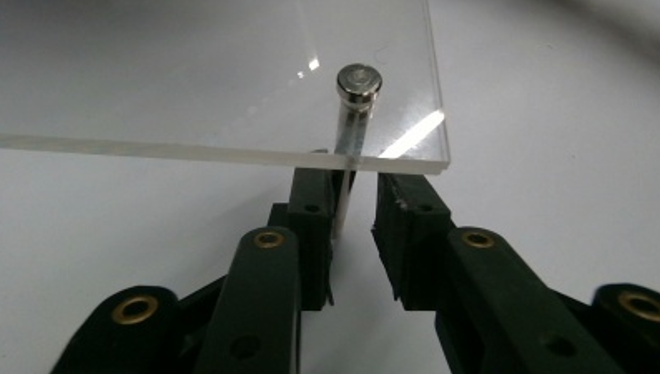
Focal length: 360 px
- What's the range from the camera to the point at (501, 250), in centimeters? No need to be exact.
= 7
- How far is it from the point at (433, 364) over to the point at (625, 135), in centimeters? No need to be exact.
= 17
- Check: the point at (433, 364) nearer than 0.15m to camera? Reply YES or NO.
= YES
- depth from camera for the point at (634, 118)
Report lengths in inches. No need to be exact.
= 8
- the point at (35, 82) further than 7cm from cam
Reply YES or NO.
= YES
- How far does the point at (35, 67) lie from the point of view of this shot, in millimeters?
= 129
